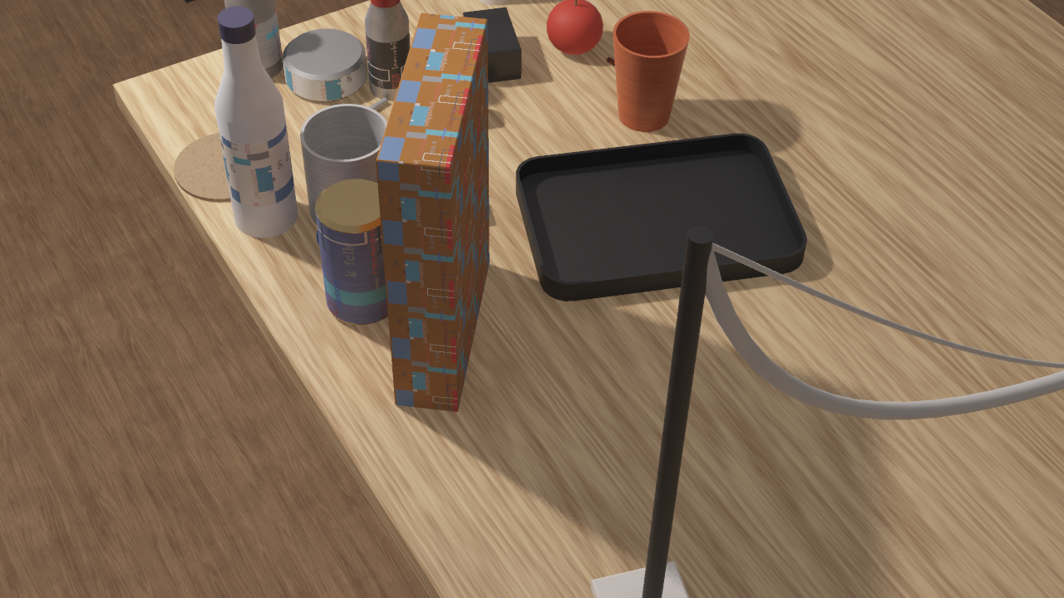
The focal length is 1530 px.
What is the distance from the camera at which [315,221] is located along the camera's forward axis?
4.733 feet

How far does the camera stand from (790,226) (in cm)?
144.8

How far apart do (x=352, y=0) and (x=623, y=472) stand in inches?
83.13

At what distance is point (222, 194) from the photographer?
1.465 metres

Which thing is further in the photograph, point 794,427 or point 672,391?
point 794,427

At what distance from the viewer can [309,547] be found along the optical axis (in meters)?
2.248

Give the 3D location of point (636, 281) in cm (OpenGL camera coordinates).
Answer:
(9.4, 1.6, -137.9)

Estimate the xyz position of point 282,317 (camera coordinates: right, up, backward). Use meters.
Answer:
(-0.223, -0.017, -1.363)

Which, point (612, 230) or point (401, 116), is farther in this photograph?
point (612, 230)

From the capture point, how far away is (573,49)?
160.2cm

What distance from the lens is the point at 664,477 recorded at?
1.010 meters

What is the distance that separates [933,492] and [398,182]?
506 mm

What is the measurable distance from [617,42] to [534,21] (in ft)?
0.703

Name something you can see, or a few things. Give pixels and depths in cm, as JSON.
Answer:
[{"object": "can", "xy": [325, 65], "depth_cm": 155.4}, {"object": "cup", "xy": [647, 74], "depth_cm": 147.9}]

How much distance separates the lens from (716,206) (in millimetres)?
1466

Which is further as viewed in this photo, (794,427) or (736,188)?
(736,188)

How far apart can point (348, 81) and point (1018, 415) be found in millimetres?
728

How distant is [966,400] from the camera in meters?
1.050
